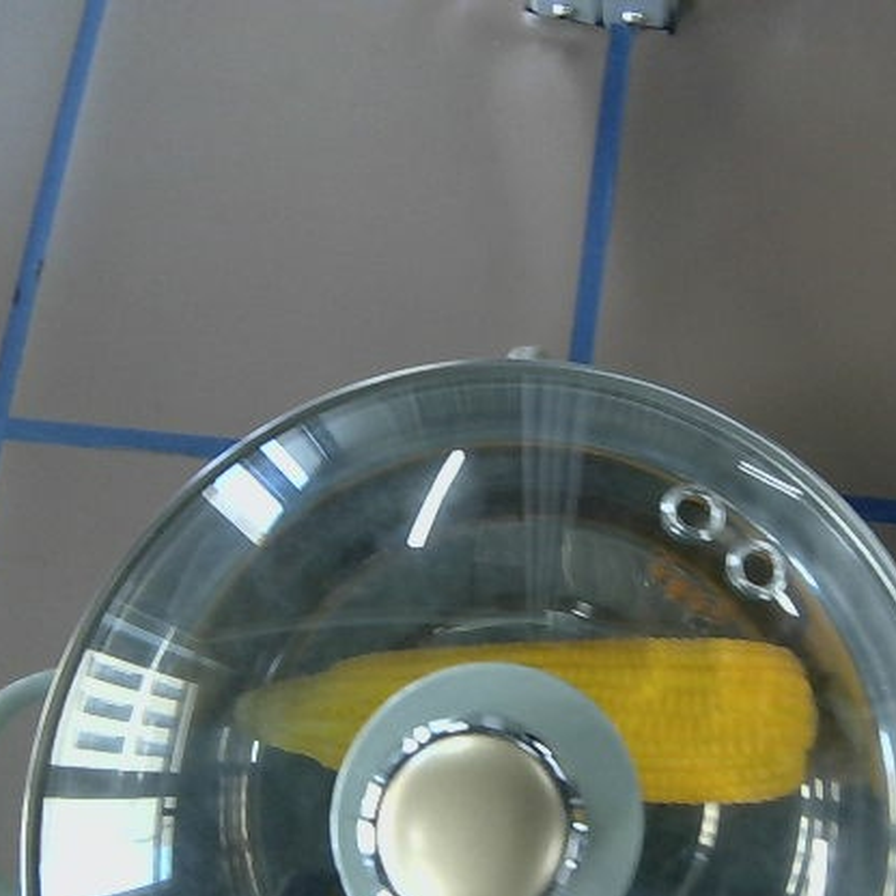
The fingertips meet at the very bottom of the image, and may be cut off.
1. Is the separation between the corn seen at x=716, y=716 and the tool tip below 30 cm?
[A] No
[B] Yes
B
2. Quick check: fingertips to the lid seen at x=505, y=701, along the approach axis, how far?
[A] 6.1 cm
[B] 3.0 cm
A
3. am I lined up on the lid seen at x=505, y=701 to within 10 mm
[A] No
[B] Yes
A
